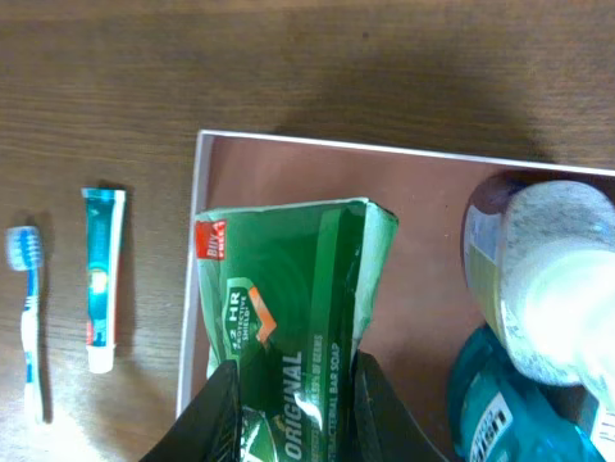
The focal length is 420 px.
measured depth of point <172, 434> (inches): 2.4
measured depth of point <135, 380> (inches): 13.2
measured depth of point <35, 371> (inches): 13.7
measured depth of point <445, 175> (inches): 10.4
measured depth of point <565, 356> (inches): 5.3
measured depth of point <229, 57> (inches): 11.1
